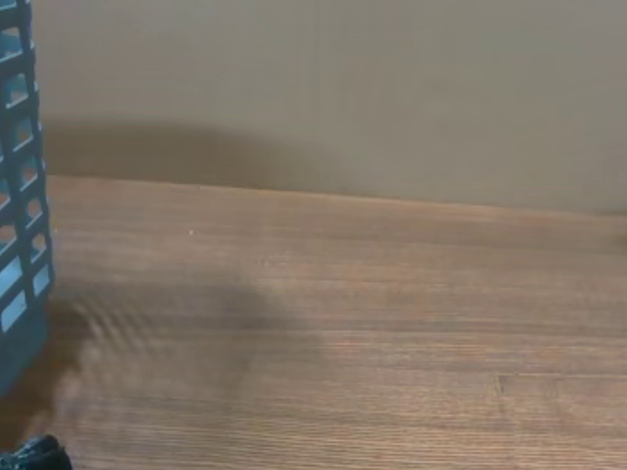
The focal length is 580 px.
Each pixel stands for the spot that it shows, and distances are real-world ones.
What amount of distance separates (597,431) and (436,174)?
0.349m

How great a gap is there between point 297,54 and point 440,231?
0.727 ft

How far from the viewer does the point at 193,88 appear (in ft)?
2.018

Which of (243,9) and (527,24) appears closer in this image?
(527,24)

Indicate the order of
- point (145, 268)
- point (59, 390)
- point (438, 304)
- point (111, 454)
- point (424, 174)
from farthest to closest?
point (424, 174), point (145, 268), point (438, 304), point (59, 390), point (111, 454)

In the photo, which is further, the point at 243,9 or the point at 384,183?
the point at 384,183

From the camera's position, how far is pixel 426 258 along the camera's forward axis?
512mm

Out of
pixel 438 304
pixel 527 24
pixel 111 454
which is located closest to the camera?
pixel 111 454

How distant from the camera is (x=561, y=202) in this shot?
608mm

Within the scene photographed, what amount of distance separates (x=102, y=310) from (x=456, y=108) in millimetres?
374

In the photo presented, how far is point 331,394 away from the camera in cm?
35.6

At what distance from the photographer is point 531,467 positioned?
0.300 metres

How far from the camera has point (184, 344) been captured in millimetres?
402

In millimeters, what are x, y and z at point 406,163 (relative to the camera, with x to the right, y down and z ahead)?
(100, -76, 616)

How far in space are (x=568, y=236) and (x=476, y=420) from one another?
11.43 inches

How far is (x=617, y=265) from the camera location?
0.498 meters

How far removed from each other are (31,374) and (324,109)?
360mm

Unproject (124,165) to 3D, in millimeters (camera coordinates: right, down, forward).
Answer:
(-201, -74, 668)

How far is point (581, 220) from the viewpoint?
58.5 centimetres

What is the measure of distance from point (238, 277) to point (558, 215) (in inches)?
13.58

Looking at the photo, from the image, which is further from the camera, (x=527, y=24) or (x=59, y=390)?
(x=527, y=24)

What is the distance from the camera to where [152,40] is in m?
0.599

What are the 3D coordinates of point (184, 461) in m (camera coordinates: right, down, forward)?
(-0.067, 0.120, 0.312)
